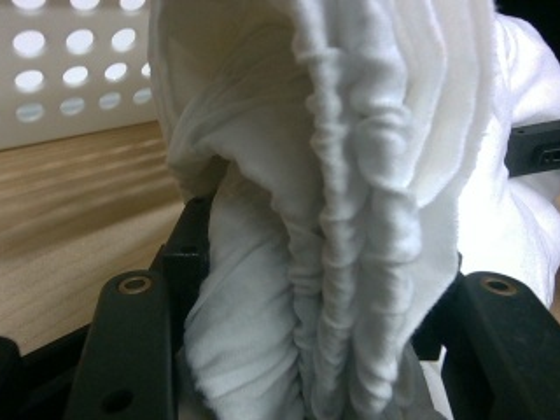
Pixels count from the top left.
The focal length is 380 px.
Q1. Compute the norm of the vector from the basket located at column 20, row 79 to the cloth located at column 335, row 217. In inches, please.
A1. 4.5 inches.

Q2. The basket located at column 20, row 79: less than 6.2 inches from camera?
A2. Yep.

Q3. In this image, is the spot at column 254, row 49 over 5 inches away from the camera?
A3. Nope.

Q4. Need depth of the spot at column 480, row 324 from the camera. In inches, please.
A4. 2.5 inches.

